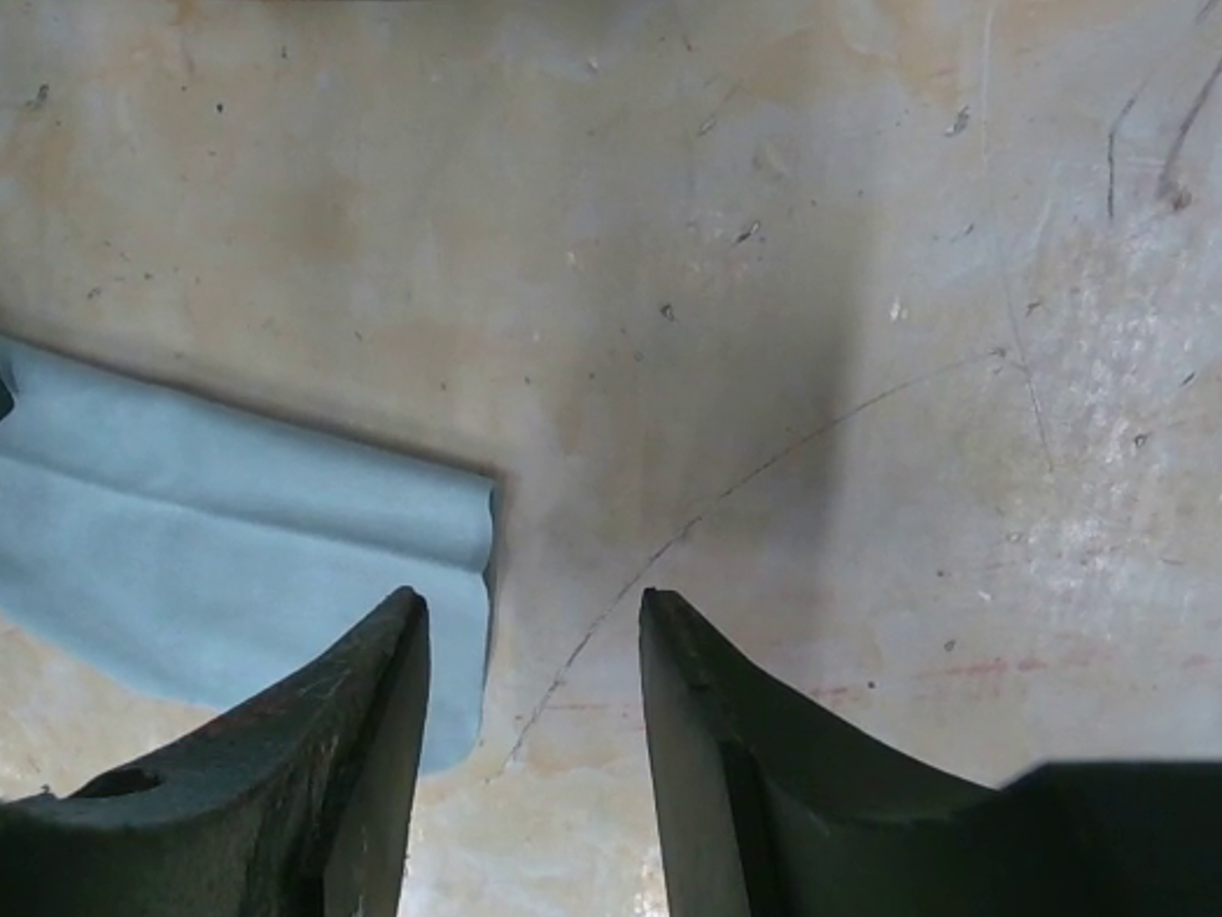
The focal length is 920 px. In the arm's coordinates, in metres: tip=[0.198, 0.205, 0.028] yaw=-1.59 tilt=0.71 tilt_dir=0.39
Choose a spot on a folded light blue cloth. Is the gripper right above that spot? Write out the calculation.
Folded light blue cloth: at (190, 544)
Spot straight below the gripper: (575, 568)
Offset right in the picture ≈ -0.085 m
Offset up in the picture ≈ -0.005 m (measured in the arm's xy plane; from this camera angle, the point appears above the landing spot)
Picture right, in the arm's axes = (cos(yaw), sin(yaw)) = (cos(-1.59), sin(-1.59)) = (-0.019, -1.000)
Picture up, in the arm's axes = (-sin(yaw), cos(yaw)) = (1.000, -0.019)
Move = offset right × picture right + offset up × picture up = -0.085 × (-0.019, -1.000) + (-0.005) × (1.000, -0.019) = (-0.003, 0.085) m
New position = tip + move = (0.198, 0.205) + (-0.003, 0.085) = (0.195, 0.290) m
Distance to move = √((-0.003)² + 0.085²) = 0.085 m
Lined up (within 0.02 m)? 0.085 ≥ 0.02, so no
